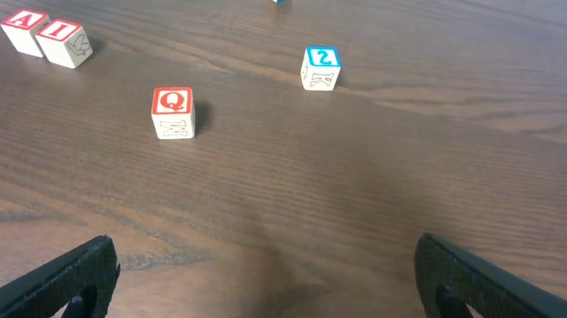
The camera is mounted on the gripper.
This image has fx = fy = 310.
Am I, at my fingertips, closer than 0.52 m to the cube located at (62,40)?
Yes.
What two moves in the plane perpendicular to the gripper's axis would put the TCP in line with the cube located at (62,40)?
0.181 m to the left and 0.044 m up.
